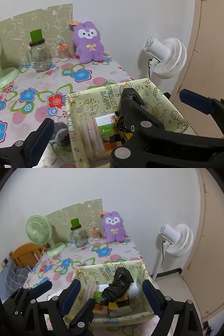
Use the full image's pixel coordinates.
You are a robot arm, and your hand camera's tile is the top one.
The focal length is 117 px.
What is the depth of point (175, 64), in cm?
53.7
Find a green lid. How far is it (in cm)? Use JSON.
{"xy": [36, 36], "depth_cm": 40.3}
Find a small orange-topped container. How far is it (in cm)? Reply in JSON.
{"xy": [63, 53], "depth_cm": 53.8}
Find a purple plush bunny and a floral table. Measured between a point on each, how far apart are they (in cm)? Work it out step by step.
Purple plush bunny: pixel (89, 42), depth ≈ 50.2 cm
Floral table: pixel (23, 118), depth ≈ 29.2 cm
Gap across the image ≈ 34.5 cm
Depth gap = 50.2 − 29.2 = 21.0 cm
Distance = √(gap across the image² + depth gap²) = √(34.5² + 21.0²) = 40.4 cm
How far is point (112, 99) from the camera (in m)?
0.26
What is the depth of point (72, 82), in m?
0.42
